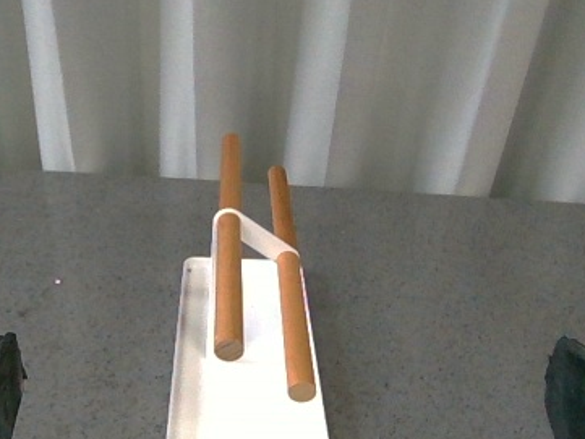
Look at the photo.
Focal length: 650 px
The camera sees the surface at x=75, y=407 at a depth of 44 cm.
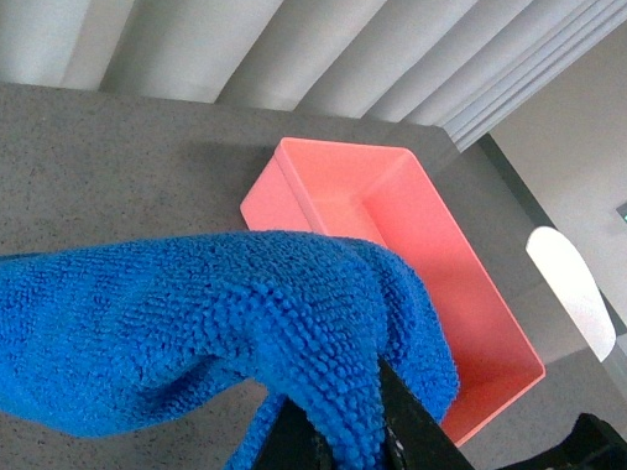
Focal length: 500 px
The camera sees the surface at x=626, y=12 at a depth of 99 cm.
